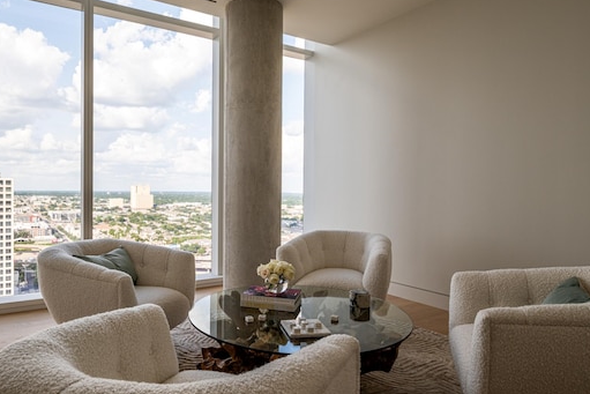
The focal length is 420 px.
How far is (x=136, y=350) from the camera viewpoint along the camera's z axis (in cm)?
147

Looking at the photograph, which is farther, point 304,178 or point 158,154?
point 304,178

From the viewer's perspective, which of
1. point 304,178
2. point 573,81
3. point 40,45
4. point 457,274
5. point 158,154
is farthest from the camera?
point 304,178

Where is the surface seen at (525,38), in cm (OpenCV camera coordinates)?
(195, -133, 355)

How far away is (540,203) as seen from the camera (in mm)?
3458

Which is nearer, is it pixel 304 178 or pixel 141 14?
pixel 141 14

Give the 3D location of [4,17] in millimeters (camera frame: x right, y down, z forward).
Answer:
(-2749, -1690, 3880)

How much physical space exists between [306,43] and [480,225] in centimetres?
342

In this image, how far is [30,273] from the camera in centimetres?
408

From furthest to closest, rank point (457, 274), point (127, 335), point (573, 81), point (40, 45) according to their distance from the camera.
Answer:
1. point (40, 45)
2. point (573, 81)
3. point (457, 274)
4. point (127, 335)

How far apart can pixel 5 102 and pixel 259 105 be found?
240cm

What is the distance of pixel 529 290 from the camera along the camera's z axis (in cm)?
240

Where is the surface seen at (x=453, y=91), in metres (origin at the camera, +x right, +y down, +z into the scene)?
(1.54, -1.03, 4.10)

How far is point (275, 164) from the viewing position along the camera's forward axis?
4224mm

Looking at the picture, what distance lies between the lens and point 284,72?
5.78 m

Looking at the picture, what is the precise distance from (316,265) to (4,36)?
3.64m

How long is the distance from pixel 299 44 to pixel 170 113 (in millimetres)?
2098

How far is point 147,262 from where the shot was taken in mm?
3157

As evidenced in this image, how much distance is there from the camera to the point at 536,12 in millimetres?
3483

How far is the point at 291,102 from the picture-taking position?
19.3 ft

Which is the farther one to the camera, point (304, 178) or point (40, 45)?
point (304, 178)

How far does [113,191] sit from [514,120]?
397cm

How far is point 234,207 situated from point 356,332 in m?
2.27
